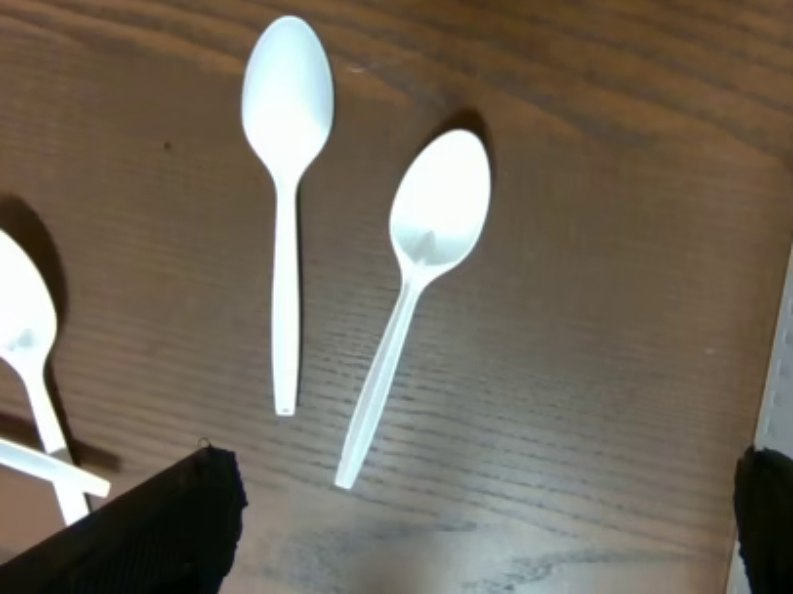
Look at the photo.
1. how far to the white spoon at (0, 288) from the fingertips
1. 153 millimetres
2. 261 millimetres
2. 261 millimetres
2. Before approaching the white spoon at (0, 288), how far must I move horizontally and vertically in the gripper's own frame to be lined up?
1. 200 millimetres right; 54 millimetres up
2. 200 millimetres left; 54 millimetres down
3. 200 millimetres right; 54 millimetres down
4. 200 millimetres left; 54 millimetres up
2. 200 millimetres left; 54 millimetres down
